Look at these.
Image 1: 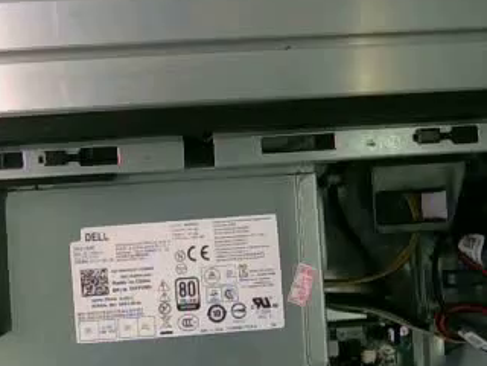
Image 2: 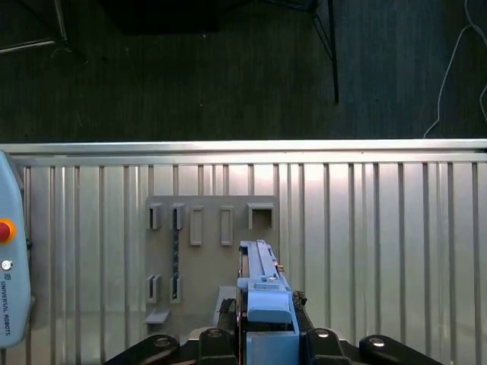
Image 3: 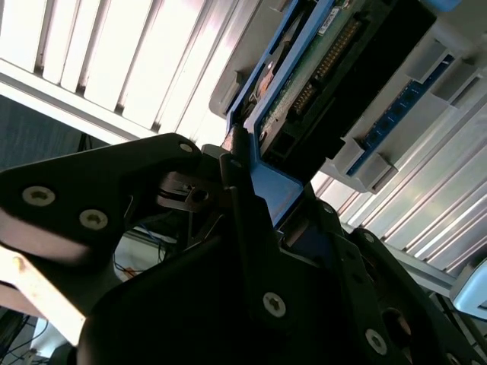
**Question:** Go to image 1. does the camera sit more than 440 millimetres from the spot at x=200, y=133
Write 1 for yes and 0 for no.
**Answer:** 0

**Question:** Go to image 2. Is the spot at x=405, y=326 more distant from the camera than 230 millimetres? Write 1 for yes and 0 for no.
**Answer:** 1

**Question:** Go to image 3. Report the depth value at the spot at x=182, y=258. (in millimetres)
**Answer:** Roughly 73 millimetres.

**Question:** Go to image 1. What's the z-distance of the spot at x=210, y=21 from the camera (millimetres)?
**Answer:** The camera is 389 millimetres from the spot at x=210, y=21.

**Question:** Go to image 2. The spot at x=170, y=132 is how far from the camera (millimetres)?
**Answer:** The spot at x=170, y=132 sits about 1296 millimetres away.

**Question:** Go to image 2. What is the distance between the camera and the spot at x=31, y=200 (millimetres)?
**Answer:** Looks like 475 millimetres.

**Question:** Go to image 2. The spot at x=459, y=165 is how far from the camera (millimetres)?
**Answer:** Roughly 474 millimetres.

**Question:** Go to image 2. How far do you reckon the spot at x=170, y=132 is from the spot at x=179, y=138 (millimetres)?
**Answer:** About 52 millimetres, straight-line.

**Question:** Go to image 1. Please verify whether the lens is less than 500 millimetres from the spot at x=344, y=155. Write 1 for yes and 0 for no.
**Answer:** 1

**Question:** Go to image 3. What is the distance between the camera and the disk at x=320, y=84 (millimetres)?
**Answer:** It's about 113 millimetres away.

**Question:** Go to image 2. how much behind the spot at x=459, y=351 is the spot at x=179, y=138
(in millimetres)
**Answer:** 826 millimetres, approximately.

